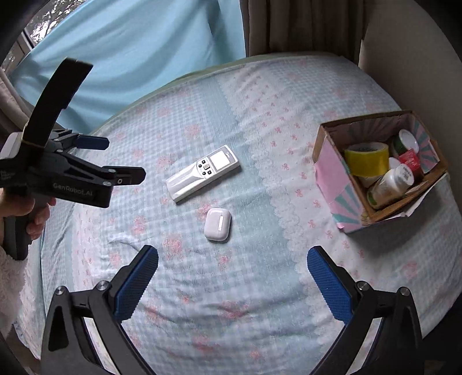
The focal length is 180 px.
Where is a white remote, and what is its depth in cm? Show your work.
Location: (222, 160)
Edges: (169, 191), (233, 153)
Apparent size = √((233 - 169)² + (191 - 153)²) = 74 px
Real size ≈ 15.4 cm
Distance from the camera = focal length · real size / apparent size = 180 · 15.4 / 74 = 37.5 cm
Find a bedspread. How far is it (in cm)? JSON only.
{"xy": [241, 305], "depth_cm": 25.4}
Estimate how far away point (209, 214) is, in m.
0.32
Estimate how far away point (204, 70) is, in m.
0.54
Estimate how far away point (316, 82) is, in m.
0.41
